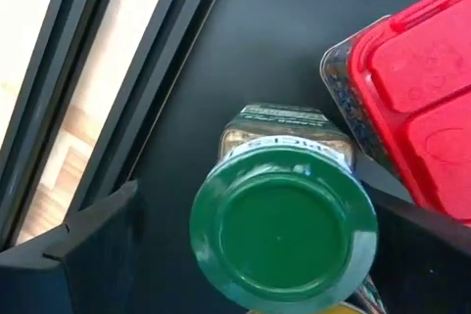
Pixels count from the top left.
If the green-lid jar at pixel (284, 228) were picked up and set down at the square red-lid jar at pixel (447, 91), which way would it have moved across the image: left or right?
right
The square red-lid jar at pixel (447, 91) is the goal: which vertical direction on screen gets the green-lid jar at pixel (284, 228) there?
up
